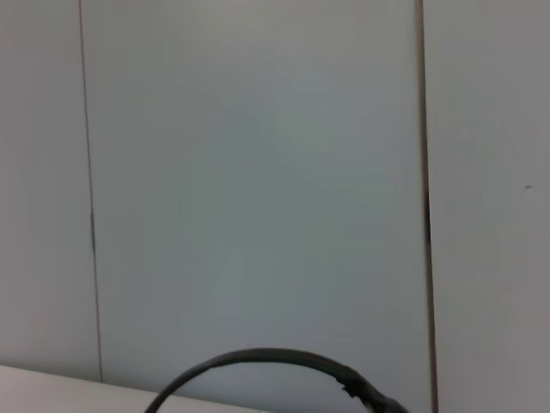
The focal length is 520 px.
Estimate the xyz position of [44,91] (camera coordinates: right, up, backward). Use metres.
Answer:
(-0.283, 0.139, -0.629)

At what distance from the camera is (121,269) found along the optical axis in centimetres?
59.9

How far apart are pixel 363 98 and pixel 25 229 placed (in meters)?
0.464

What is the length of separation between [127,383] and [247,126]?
333 millimetres

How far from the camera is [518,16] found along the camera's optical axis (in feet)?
1.260

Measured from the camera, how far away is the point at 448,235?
422 mm

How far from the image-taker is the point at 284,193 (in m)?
0.491

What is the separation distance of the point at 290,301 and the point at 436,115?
21.4 cm

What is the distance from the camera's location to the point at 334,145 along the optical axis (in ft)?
1.515

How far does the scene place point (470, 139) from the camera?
408 mm

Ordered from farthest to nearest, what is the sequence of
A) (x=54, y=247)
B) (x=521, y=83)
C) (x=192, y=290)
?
1. (x=54, y=247)
2. (x=192, y=290)
3. (x=521, y=83)

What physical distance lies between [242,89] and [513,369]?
33.7cm

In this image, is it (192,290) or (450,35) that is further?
(192,290)

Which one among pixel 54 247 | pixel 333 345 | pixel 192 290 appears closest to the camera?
pixel 333 345

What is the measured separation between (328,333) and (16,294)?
431mm

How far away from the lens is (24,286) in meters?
0.669

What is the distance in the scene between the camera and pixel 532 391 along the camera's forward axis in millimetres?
403

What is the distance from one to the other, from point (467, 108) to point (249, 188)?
21.2 cm

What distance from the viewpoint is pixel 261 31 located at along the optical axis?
487 millimetres

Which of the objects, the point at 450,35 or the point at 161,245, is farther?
the point at 161,245

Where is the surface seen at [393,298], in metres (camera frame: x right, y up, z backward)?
(0.097, -0.078, -0.448)

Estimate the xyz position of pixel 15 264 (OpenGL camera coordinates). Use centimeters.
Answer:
(-33.9, -7.3, -67.3)

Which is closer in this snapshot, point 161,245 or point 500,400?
point 500,400
